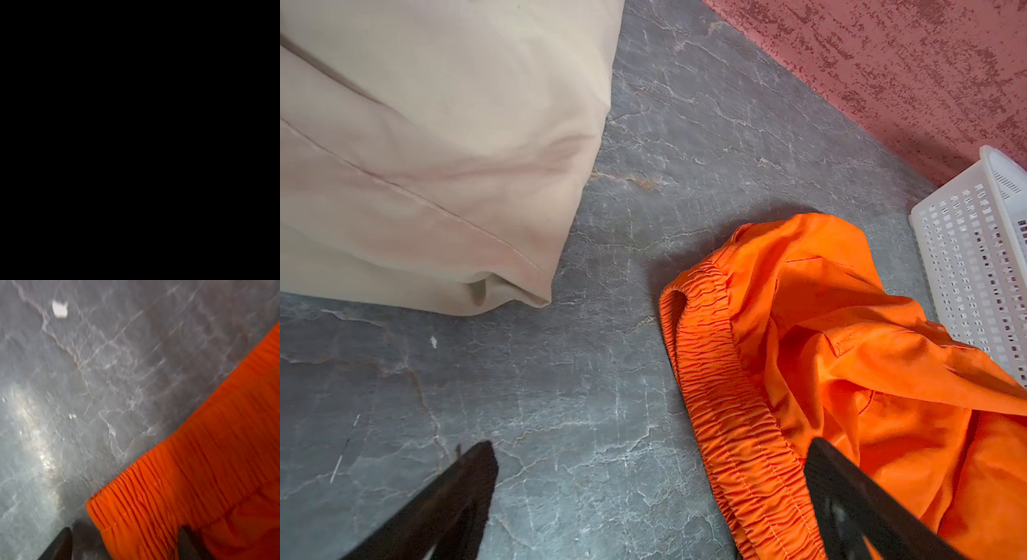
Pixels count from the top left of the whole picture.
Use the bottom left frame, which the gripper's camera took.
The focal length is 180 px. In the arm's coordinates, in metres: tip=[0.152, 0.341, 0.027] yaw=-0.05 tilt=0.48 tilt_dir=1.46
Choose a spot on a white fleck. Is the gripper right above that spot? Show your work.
White fleck: pixel (60, 308)
Spot straight below the gripper: (120, 538)
Gap right in the picture ≈ -0.031 m
Gap up in the picture ≈ 0.112 m
Picture right, in the arm's axes = (cos(yaw), sin(yaw)) = (cos(-0.05), sin(-0.05)) = (0.999, -0.050)
Picture up, in the arm's axes = (-sin(yaw), cos(yaw)) = (0.050, 0.999)
Move = gap right × picture right + gap up × picture up = -0.031 × (0.999, -0.050) + 0.112 × (0.050, 0.999) = (-0.025, 0.113) m
New position = tip + move = (0.152, 0.341) + (-0.025, 0.113) = (0.127, 0.454) m
Length of the move = √((-0.025)² + 0.113²) = 0.116 m
Lined up (within 0.02 m)? 0.116 ≥ 0.02, so no
